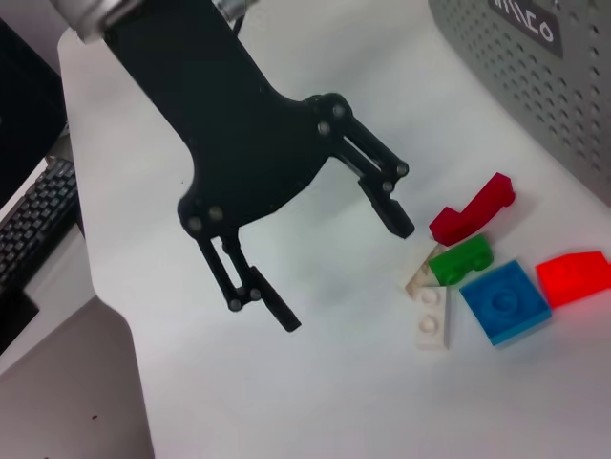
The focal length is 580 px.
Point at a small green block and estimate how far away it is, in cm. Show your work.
Location: (472, 255)
Endpoints: (435, 275), (489, 247)
Size in pixels = sqrt((489 - 435)^2 + (275 - 247)^2) = 61 px
Real size ≈ 3.1 cm
Distance = focal length * real size / size in pixels = 580 * 3.1 / 61 = 29.5 cm
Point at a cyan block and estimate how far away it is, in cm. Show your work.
Location: (508, 305)
Endpoints: (490, 273), (522, 331)
Size in pixels = sqrt((522 - 490)^2 + (331 - 273)^2) = 66 px
Real size ≈ 3.2 cm
Distance = focal length * real size / size in pixels = 580 * 3.2 / 66 = 28.1 cm
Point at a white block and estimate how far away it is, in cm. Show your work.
Location: (431, 298)
Endpoints: (431, 287), (431, 349)
Size in pixels = 349 - 287 = 62 px
Real size ≈ 3.3 cm
Distance = focal length * real size / size in pixels = 580 * 3.3 / 62 = 30.9 cm
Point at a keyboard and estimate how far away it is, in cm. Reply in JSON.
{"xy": [43, 215], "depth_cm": 83.0}
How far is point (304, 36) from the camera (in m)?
0.479
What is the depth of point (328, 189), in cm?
38.2
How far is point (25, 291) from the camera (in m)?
0.800
